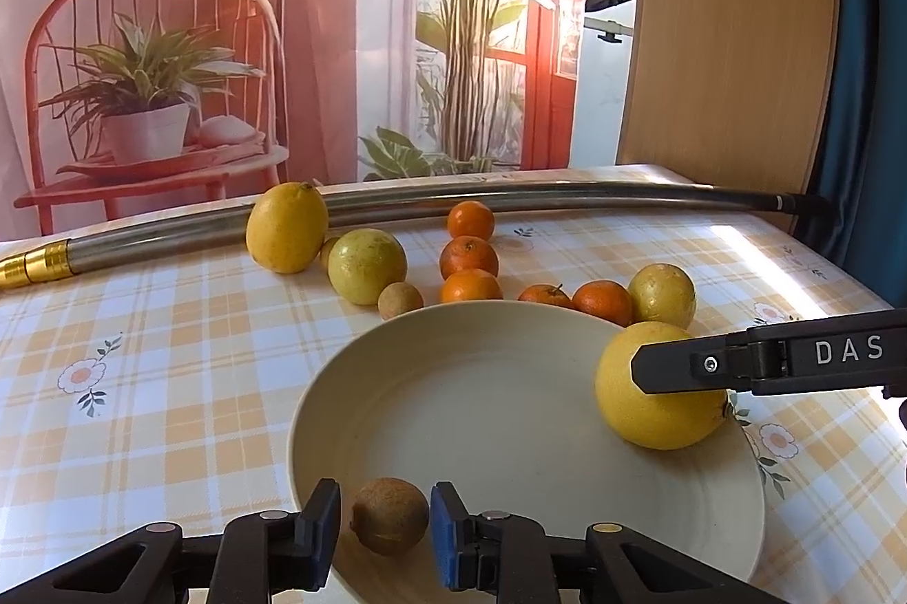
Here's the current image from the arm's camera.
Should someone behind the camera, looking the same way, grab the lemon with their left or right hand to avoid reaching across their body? left
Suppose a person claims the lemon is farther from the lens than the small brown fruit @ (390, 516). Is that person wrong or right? right
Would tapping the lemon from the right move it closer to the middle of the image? no
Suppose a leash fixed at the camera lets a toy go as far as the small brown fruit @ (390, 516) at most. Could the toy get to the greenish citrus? no
